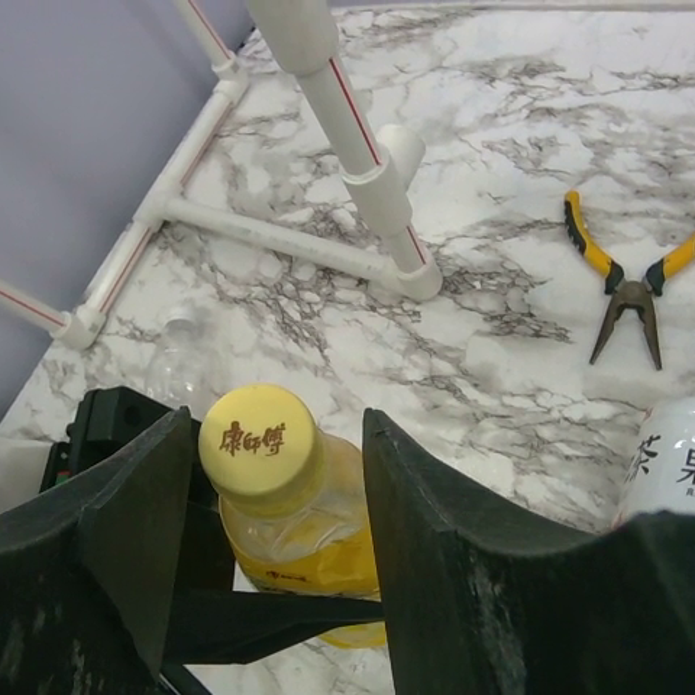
Question: To swap the pliers located at (629, 293) and the bottle located at (287, 478), which way should someone at the camera slide the bottle located at (287, 478), right or left?
Answer: right

Question: Suppose the bottle located at (287, 478) stays put and the pliers located at (629, 293) gets nudged toward it. Seen from the camera, does the pliers located at (629, 293) slide right or left?
Answer: left

Question: If you pan a magnifier upward starting at the photo's bottom edge, which of the pliers located at (629, 293) or the bottle located at (287, 478) does it pass over first?
Answer: the bottle

Question: If this photo were turned upside down, which would then appear higher in it: the bottle located at (287, 478) or the pliers located at (629, 293)?
Answer: the bottle

